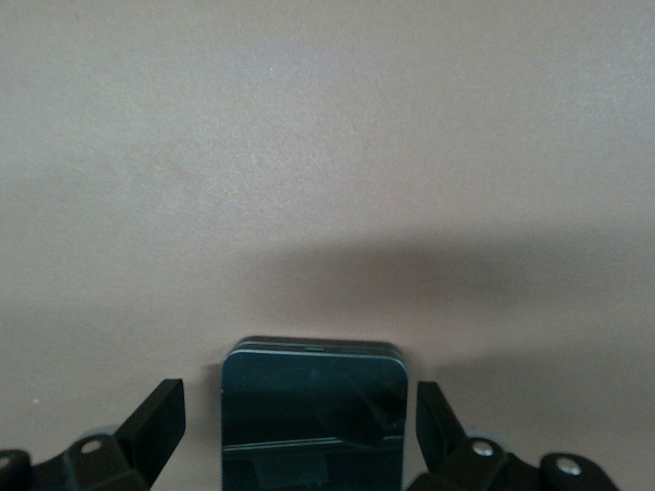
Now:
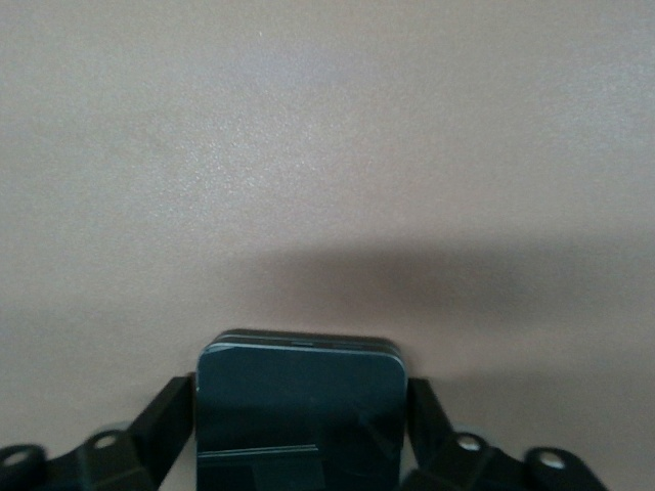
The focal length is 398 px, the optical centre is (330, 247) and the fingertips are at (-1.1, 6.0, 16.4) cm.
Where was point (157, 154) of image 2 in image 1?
[179, 180]
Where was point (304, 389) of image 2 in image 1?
[316, 385]
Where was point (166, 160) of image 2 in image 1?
[187, 184]
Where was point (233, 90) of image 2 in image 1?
[248, 121]
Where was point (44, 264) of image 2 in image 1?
[79, 280]
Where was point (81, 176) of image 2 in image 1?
[111, 200]
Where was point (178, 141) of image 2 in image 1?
[198, 168]
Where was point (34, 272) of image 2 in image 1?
[70, 288]
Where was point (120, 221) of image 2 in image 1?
[146, 241]
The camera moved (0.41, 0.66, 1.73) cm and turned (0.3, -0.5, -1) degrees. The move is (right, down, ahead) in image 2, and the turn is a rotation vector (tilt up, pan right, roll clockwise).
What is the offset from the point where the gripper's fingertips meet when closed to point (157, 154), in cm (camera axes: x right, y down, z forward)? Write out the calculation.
Match in image 1: (179, 180)
Lens distortion: small
Without the rotation = (179, 180) rotated by (-0.3, 0.5, 1) degrees = (184, 180)
Disparity in x = 184 - 157 = 27 px
Pixels from centre = 184 - 330 = -146 px
Depth = (focal length * move right - pixels from centre * move ahead) / disparity = (398 * 0.41 - (-146) * 1.73) / 27 = (163.18 - (-252.58)) / 27 = 415.76 / 27 = 15.4 cm
Right of the camera = (x - centre x) * depth / focal length = (157 - 330) * 15.4 / 398 = -6.7 cm
Down from the camera = (y - centre y) * depth / focal length = (154 - 247) * 15.4 / 398 = -3.6 cm
From the fingertips = (right, down, depth) - fingertips = (-6.7, -3.6, 15.4) - (-1.1, 6.0, 16.4) = (-5.6, -9.6, -1.0) cm
Would the fingertips close on that exact spot? no
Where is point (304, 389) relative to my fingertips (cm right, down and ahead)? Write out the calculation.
Match in image 1: (316, 385)
Lens distortion: small
Without the rotation = (316, 385) rotated by (-0.3, 0.5, 1) degrees = (317, 387)
Disparity in x = 317 - 304 = 13 px
Pixels from centre = 317 - 330 = -13 px
Depth = (focal length * move right - pixels from centre * move ahead) / disparity = (398 * 0.41 - (-13) * 1.73) / 13 = (163.18 - (-22.49)) / 13 = 185.67 / 13 = 14.3 cm
Right of the camera = (x - centre x) * depth / focal length = (304 - 330) * 14.3 / 398 = -0.9 cm
Down from the camera = (y - centre y) * depth / focal length = (389 - 247) * 14.3 / 398 = 5.1 cm
From the fingertips = (right, down, depth) - fingertips = (-0.9, 5.1, 14.3) - (-1.1, 6.0, 16.4) = (0.2, -0.9, -2.1) cm
Would the fingertips close on that exact spot? maybe
